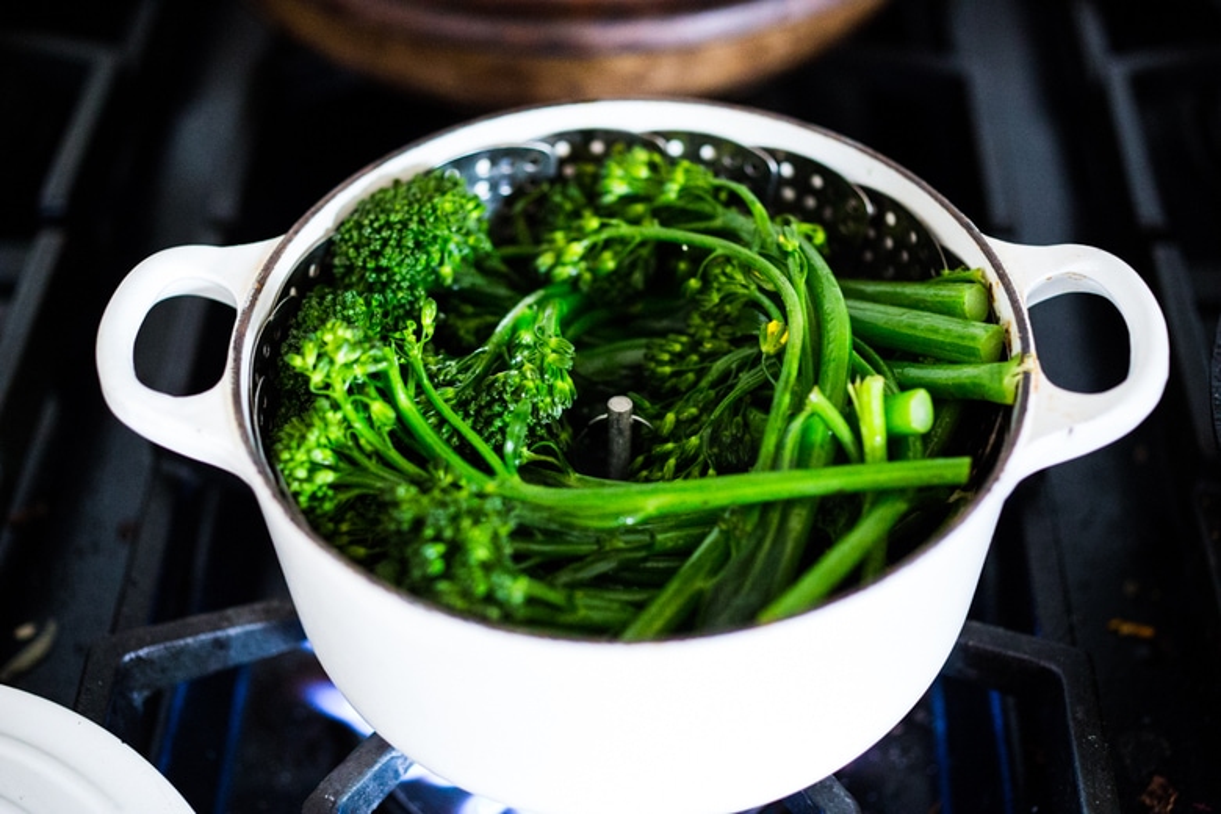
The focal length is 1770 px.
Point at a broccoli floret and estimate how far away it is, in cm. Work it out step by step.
Pixel: (410, 241)
Edges: (338, 282), (481, 201)
Span in pixels = sqrt((481 - 338)^2 + (282 - 201)^2) = 164 px
Actual span: about 4.9 cm
Depth = focal length * actual span / span in pixels = 1770 * 4.9 / 164 = 52.9 cm
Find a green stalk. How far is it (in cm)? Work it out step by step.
Pixel: (722, 489)
Edges: (487, 493), (966, 470)
Span in pixels = sqrt((966 - 487)^2 + (493 - 470)^2) = 480 px
Actual span: about 12.7 cm
Depth = focal length * actual span / span in pixels = 1770 * 12.7 / 480 = 46.8 cm
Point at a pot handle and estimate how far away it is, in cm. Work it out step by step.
Pixel: (155, 407)
Edges: (174, 451), (180, 248)
Span in pixels = sqrt((180 - 174)^2 + (451 - 248)^2) = 203 px
Actual span: about 5.5 cm
Depth = focal length * actual span / span in pixels = 1770 * 5.5 / 203 = 48.0 cm
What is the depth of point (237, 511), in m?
0.663
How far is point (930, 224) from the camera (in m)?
0.542
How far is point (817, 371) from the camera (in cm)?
50.6
